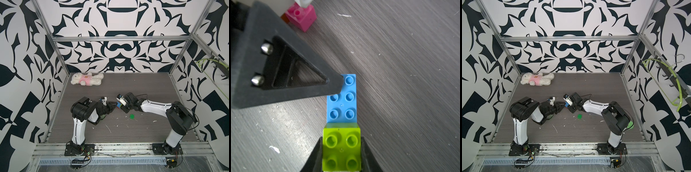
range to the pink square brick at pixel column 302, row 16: 0.135 m
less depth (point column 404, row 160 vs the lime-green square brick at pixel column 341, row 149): the lime-green square brick at pixel column 341, row 149
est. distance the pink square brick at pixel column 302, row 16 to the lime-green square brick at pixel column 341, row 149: 0.160 m
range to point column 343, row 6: 0.159 m
